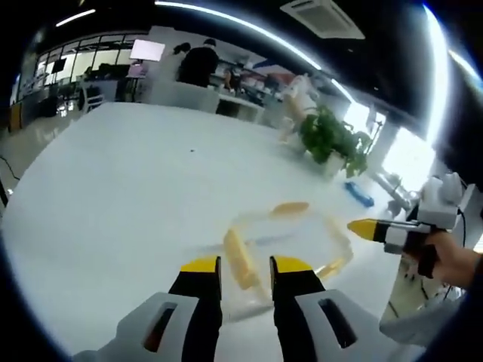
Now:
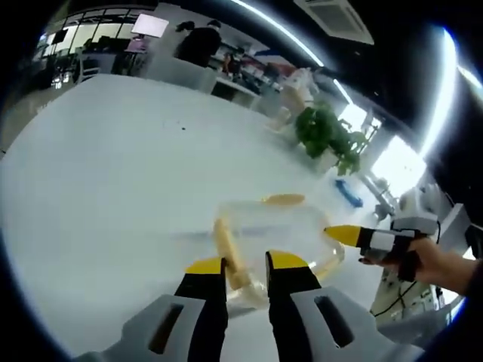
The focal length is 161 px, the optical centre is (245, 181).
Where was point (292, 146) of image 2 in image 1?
[299, 155]
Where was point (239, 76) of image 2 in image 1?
[242, 91]
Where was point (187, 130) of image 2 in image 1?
[195, 151]
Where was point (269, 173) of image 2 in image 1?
[276, 184]
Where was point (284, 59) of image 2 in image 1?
[283, 68]
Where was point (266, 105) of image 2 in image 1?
[270, 117]
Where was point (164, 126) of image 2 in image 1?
[172, 149]
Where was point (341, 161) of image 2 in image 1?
[349, 163]
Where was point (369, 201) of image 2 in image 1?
[381, 199]
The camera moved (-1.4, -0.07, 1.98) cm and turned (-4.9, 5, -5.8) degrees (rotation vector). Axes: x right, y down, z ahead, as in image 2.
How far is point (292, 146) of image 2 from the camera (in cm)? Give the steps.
Match in image 1: (299, 155)
Lens distortion: small
Without the rotation = (299, 155) rotated by (4.9, -5, 5.8) degrees = (288, 146)
Disparity in x = 288 − 292 = -4 px, too small to triangulate
Estimated depth ≈ 78.8 cm
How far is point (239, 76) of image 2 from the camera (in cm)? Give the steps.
Match in image 1: (242, 91)
Lens distortion: too large to triangulate
Estimated depth ≈ 306.3 cm
